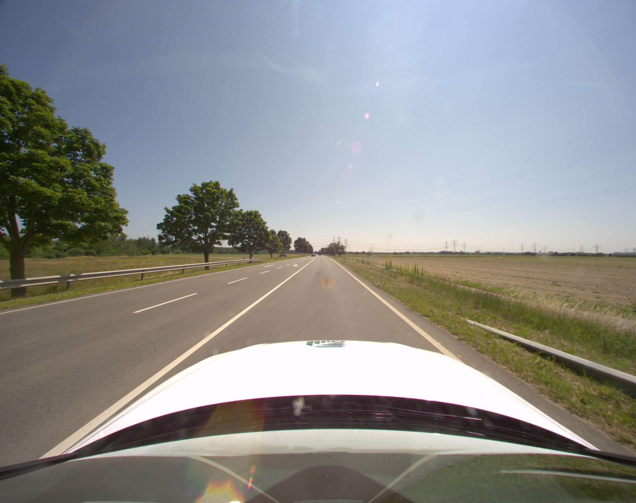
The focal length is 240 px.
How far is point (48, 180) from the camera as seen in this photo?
8.96 metres

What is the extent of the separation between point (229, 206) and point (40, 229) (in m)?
17.8

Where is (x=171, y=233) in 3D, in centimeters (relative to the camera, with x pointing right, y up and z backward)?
(-1486, 157, -2349)

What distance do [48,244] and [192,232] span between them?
1326 cm

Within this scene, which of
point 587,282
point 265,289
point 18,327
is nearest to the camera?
point 18,327

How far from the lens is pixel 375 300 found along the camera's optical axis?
726 centimetres

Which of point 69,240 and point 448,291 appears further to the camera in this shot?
point 69,240

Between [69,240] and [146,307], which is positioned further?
[69,240]

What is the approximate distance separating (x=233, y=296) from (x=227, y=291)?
1.44 meters

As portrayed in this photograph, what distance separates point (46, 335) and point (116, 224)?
975 cm

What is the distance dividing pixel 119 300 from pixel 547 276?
36668 millimetres

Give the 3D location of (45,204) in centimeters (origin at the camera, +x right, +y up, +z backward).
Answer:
(-1105, 177, -949)

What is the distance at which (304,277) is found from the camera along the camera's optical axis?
48.7 ft

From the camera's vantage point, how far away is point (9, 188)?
8462 millimetres

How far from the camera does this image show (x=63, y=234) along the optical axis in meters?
11.1

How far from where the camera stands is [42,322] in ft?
18.3

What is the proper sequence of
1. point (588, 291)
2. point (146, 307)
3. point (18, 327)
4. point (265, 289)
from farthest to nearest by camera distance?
1. point (588, 291)
2. point (265, 289)
3. point (146, 307)
4. point (18, 327)

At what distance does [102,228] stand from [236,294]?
24.5ft

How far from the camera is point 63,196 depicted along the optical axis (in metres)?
9.27

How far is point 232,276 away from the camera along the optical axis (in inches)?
649

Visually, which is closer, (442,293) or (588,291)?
(442,293)

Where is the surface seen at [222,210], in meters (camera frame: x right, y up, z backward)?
(-11.03, 4.34, -26.21)

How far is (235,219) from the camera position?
2773 centimetres
